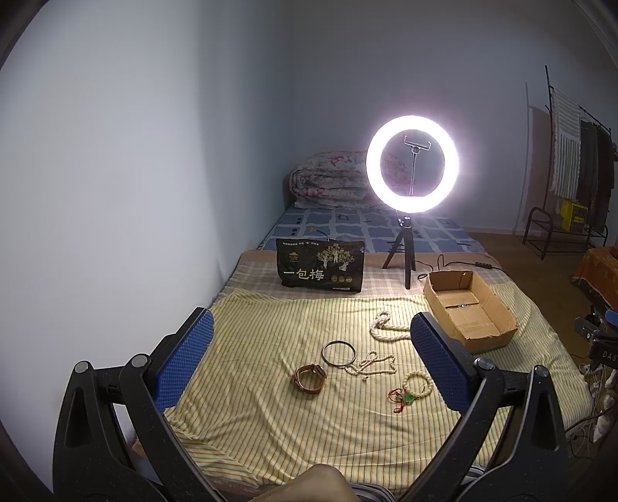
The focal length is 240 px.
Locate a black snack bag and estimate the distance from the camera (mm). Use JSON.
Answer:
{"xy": [321, 270], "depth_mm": 650}

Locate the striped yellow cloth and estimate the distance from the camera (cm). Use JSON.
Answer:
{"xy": [247, 348], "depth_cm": 46.7}

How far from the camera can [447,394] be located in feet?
0.209

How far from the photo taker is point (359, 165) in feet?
4.309

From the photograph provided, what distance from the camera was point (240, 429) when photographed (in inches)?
11.57

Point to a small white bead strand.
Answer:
(373, 364)

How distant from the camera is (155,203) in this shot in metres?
0.399

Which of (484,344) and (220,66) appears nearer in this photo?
(484,344)

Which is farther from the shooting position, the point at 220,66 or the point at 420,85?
the point at 420,85

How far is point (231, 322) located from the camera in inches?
21.11

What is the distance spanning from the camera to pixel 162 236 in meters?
0.426

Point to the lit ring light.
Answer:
(412, 164)

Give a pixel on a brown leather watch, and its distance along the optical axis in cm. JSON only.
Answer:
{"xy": [309, 379], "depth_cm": 40.1}

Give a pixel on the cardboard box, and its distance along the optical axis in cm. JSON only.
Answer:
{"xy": [491, 309], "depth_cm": 47.4}

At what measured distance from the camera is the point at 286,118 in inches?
54.86

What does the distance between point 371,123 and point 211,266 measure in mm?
1603

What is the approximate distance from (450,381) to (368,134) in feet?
6.191

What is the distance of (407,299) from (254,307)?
406 mm

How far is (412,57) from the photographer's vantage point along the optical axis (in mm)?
1334

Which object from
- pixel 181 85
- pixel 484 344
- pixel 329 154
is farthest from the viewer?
pixel 329 154

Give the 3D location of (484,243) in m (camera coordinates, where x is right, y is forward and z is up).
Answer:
(1.530, 1.679, 0.009)

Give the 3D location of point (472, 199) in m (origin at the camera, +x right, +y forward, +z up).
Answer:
(1.478, 1.771, 0.406)

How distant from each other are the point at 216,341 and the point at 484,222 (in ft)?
7.759
